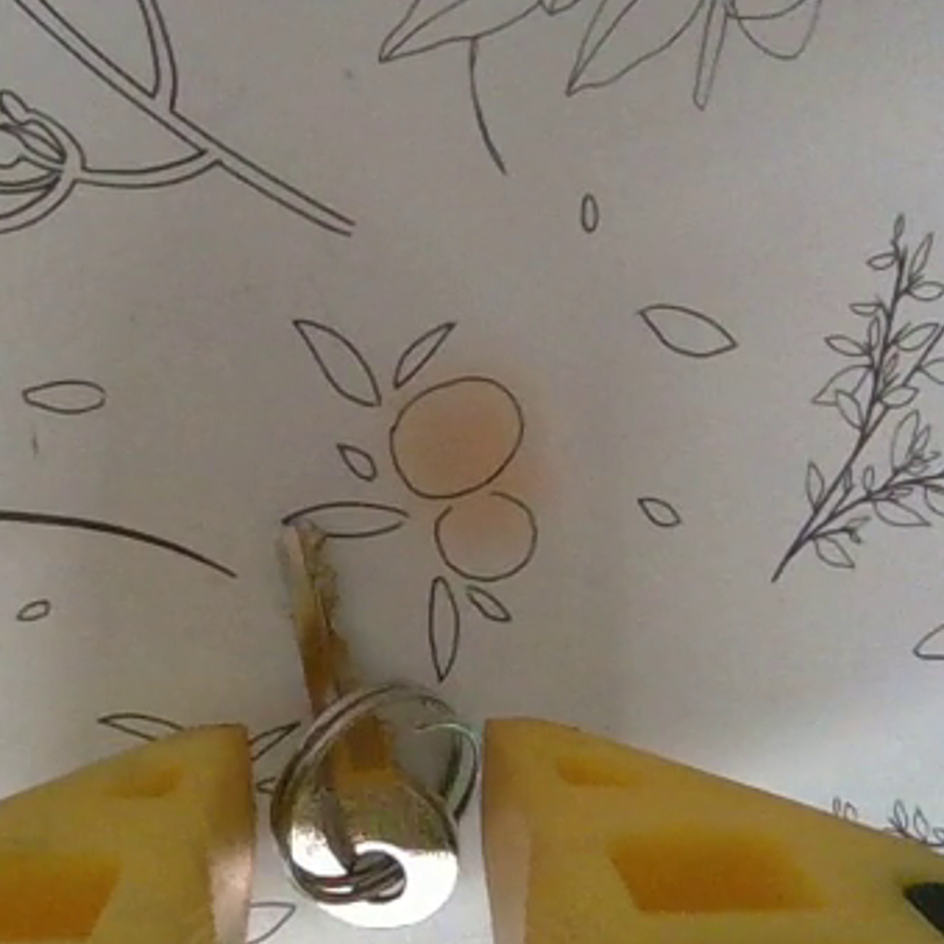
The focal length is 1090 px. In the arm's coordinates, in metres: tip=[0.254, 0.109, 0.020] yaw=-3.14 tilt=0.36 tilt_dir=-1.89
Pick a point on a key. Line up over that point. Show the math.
Key: at (377, 839)
Going straight down, the gripper lands at: (361, 749)
Error right in the image ~ 0.001 m
Error up in the image ~ -0.007 m
Image right, in the arm's axes = (cos(yaw), sin(yaw)) = (cos(-3.14), sin(-3.14)) = (-1.000, -0.002)
Image up, in the arm's axes = (-sin(yaw), cos(yaw)) = (0.002, -1.000)
Move = error right * image right + error up * image up = 0.001 * (-1.000, -0.002) + (-0.007) * (0.002, -1.000) = (-0.001, 0.007) m
Target = tip + move = (0.254, 0.109) + (-0.001, 0.007) = (0.253, 0.116) m
Length of the move = sqrt((-0.001)**2 + 0.007**2) = 0.007 m
Already lined up (within 0.02 m)? 0.007 < 0.02, so yes
